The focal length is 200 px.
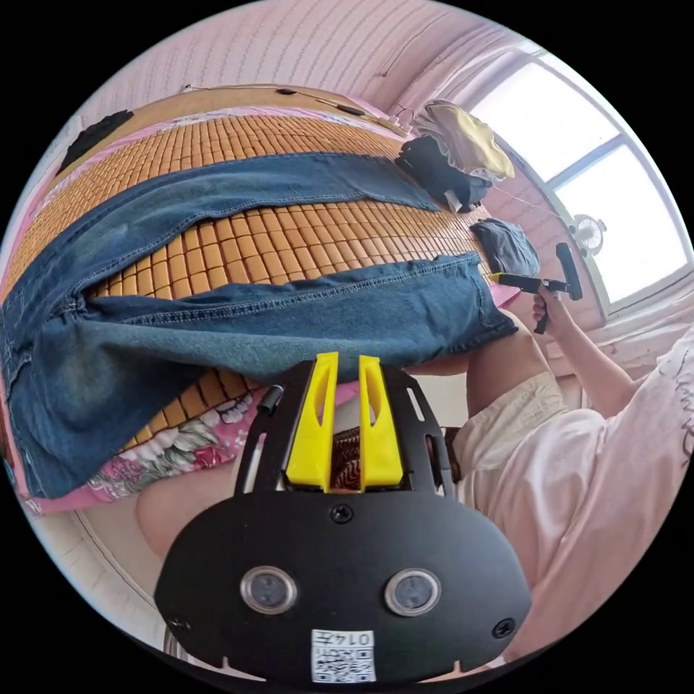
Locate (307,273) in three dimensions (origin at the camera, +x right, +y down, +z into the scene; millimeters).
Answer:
(-62, -113, 272)

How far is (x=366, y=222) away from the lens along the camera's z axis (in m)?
0.351

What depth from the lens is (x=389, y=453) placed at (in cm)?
6.8

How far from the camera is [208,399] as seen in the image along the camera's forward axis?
18.2cm

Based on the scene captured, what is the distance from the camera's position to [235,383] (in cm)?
19.8

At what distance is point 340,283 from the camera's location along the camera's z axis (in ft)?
0.873

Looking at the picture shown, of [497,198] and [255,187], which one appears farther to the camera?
[497,198]

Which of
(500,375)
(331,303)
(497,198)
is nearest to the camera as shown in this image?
(331,303)

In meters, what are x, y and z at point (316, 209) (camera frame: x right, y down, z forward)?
(-0.064, -0.262, 0.312)

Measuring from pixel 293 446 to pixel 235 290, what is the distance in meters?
0.204

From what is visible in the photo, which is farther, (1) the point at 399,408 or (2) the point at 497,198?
(2) the point at 497,198

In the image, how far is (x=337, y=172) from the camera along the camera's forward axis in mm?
356

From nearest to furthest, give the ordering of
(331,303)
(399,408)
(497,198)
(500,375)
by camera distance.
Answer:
(399,408) < (331,303) < (500,375) < (497,198)

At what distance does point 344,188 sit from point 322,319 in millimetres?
327

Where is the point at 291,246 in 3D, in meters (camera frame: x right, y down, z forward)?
(-0.090, -0.161, 0.273)

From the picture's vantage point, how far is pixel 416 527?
0.135ft

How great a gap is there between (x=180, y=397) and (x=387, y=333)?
0.268m

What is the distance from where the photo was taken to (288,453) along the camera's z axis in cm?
6.6

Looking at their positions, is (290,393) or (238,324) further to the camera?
(238,324)

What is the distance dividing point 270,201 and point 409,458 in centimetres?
38.8

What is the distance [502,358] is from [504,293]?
1.232 ft

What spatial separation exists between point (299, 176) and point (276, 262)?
22.7 cm

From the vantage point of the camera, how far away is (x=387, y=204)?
396mm
